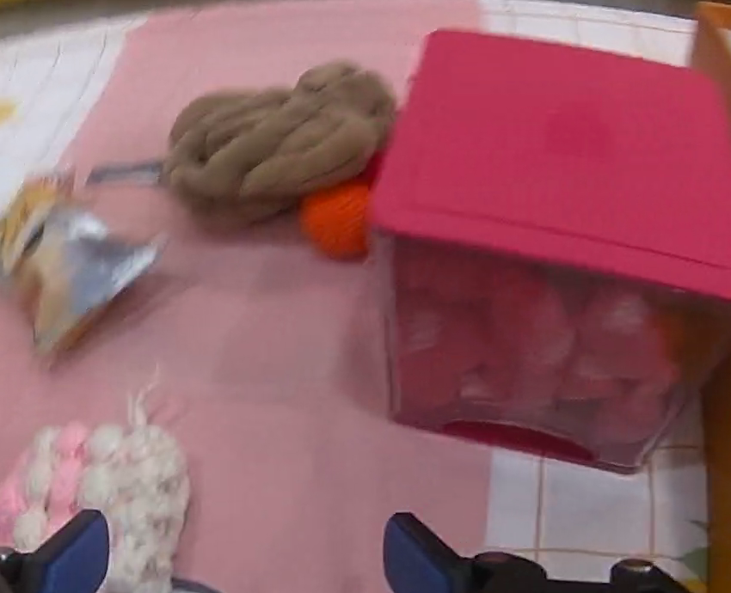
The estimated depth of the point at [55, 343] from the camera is 11.5 inches.
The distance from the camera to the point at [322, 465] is 10.3 inches.
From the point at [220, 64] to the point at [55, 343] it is 10.6 inches.
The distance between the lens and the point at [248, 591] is 9.0 inches.
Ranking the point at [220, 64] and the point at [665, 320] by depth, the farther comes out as the point at [220, 64].
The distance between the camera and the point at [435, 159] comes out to 7.7 inches.
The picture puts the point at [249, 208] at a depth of 12.6 inches.
